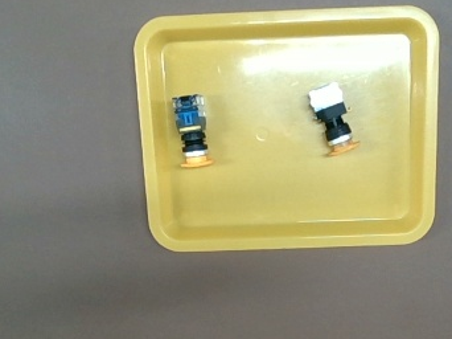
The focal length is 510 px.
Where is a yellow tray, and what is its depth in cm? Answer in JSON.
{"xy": [157, 227], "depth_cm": 59.9}
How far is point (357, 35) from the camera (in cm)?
57.6
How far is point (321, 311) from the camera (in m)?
0.642
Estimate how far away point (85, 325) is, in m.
0.654
